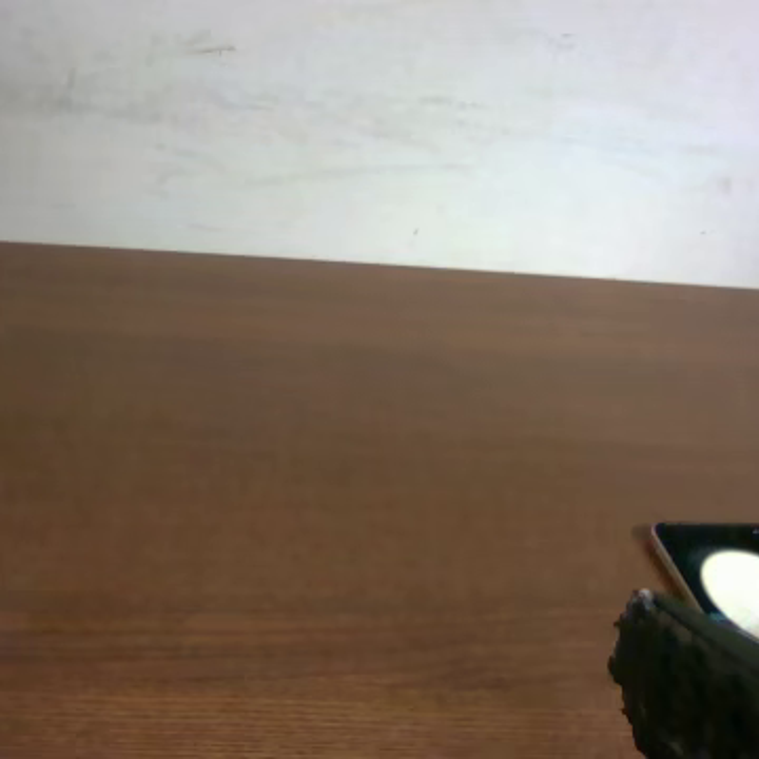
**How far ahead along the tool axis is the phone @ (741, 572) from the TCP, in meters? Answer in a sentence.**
Measured along the approach axis, the fingertips are short of the phone @ (741, 572) by 0.185 m.

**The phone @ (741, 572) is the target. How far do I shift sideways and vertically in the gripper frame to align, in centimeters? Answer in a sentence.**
The sideways and vertical offset from the gripper's axis to the phone @ (741, 572) is 20.8 cm to the right and 15.7 cm down.

